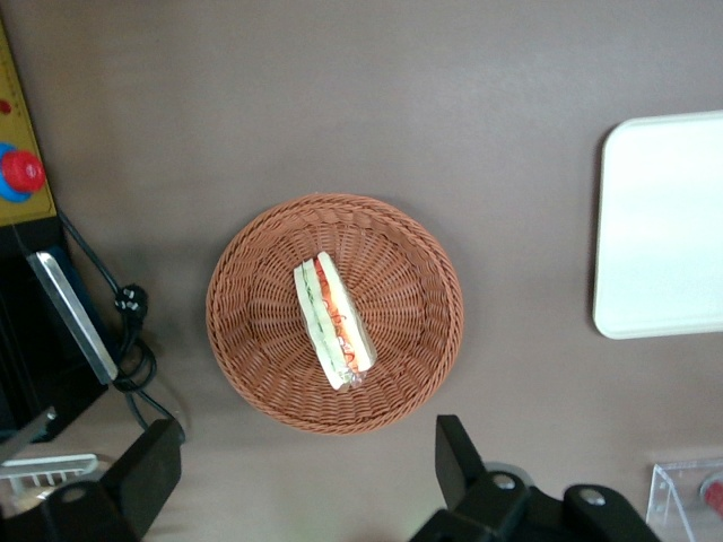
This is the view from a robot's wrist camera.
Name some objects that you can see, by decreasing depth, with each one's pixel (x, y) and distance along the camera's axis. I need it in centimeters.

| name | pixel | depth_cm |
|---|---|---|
| clear plastic box | [678, 510] | 64.4 |
| white plastic tray | [660, 259] | 54.0 |
| brown wicker basket | [406, 288] | 53.3 |
| wrapped sandwich | [345, 350] | 44.5 |

